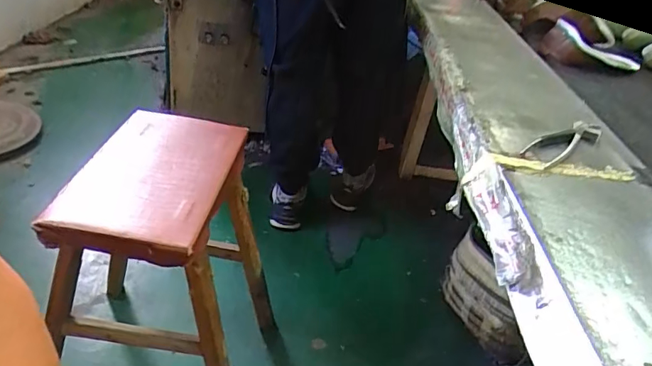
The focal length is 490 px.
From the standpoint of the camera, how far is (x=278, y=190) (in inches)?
57.73

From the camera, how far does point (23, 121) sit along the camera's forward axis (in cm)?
154.9

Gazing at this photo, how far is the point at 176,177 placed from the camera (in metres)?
0.800

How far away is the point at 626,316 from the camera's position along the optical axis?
43.8cm

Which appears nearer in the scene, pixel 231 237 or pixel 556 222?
pixel 556 222

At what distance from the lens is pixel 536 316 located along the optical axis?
44.4 cm

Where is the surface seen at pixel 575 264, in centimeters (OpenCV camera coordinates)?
(25.1, 8.3, 49.0)

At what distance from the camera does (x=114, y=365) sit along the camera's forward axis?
1065 millimetres

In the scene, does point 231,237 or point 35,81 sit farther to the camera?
point 35,81

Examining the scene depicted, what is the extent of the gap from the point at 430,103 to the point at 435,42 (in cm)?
52.4

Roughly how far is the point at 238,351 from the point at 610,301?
2.848 feet

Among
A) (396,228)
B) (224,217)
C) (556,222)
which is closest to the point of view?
(556,222)

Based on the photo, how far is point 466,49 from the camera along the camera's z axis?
3.566ft

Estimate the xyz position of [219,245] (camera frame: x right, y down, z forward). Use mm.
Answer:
(-233, 135, 1059)

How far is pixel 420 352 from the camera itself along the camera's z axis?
1.236m

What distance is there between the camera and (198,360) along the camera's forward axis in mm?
1041

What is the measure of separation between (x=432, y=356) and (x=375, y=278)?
10.76 inches

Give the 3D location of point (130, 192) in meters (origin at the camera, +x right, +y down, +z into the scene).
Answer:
(-0.303, 0.015, 0.752)

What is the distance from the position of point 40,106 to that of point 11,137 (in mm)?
218

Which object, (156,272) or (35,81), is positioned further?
(35,81)

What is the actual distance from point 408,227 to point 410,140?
29.4 centimetres

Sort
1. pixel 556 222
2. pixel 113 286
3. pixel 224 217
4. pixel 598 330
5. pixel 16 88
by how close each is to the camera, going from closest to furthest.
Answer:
1. pixel 598 330
2. pixel 556 222
3. pixel 224 217
4. pixel 113 286
5. pixel 16 88

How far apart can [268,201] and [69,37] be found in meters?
1.126
